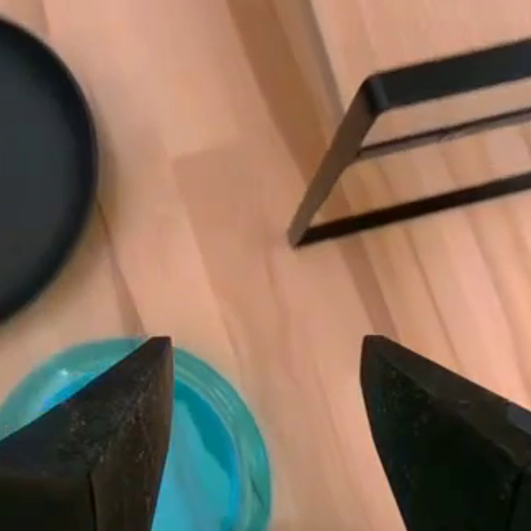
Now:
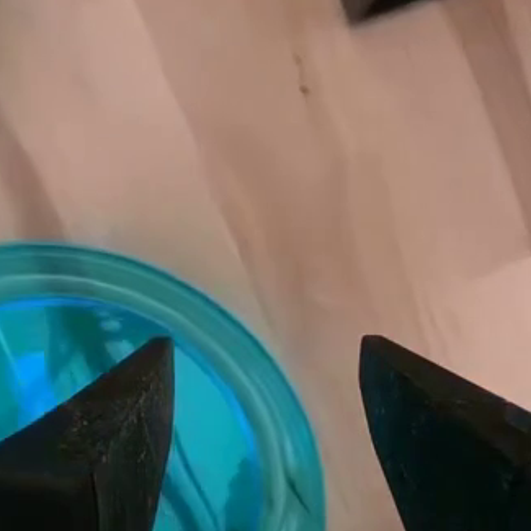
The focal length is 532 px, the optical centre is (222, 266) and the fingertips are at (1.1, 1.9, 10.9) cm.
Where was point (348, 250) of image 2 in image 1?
[289, 358]
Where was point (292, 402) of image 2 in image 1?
[257, 434]
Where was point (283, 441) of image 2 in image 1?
[250, 458]
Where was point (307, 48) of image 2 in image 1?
[273, 257]
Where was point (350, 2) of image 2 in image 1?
[291, 238]
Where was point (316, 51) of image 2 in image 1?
[276, 259]
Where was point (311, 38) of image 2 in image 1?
[274, 253]
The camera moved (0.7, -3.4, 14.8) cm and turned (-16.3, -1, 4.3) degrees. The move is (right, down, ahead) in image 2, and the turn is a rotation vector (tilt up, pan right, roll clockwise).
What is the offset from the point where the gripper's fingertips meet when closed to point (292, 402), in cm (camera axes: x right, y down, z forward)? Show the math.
Same point in image 1: (257, 434)
Lens distortion: small
Corrected for the turn = (257, 434) rotated by (16.3, 1, -4.3) degrees = (271, 274)
Shift in y = 274 - 402 = -128 px
Pixels from centre = 274 - 266 = 8 px
Depth = (focal length · move down - pixels from centre · move ahead) / shift = (532 · (-3.4) - 8 · 14.8) / (-128) = (-1808.8 - 118.4) / (-128) = -1927.2 / (-128) = 15.1 cm
Right of the camera = (x - centre x) · depth / focal length = (292 - 222) · 15.1 / 532 = 2.0 cm
Down from the camera = (y - centre y) · depth / focal length = (402 - 266) · 15.1 / 532 = 3.9 cm
From the fingertips = (right, down, depth) - fingertips = (2.0, 3.9, 15.1) - (1.1, 1.9, 10.9) = (0.9, 2.0, 4.2) cm
Between the fingers? no
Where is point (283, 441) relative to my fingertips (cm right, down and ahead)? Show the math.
Same point in image 1: (250, 458)
Lens distortion: small
Corrected for the turn = (250, 458) rotated by (16.3, 1, -4.3) degrees = (266, 296)
Shift in y = 296 - 441 = -145 px
Pixels from centre = 296 - 266 = 30 px
Depth = (focal length · move down - pixels from centre · move ahead) / shift = (532 · (-3.4) - 30 · 14.8) / (-145) = (-1808.8 - 444) / (-145) = -2252.8 / (-145) = 15.5 cm
Right of the camera = (x - centre x) · depth / focal length = (283 - 222) · 15.5 / 532 = 1.8 cm
Down from the camera = (y - centre y) · depth / focal length = (441 - 266) · 15.5 / 532 = 5.1 cm
From the fingertips = (right, down, depth) - fingertips = (1.8, 5.1, 15.5) - (1.1, 1.9, 10.9) = (0.7, 3.2, 4.6) cm
Between the fingers? no
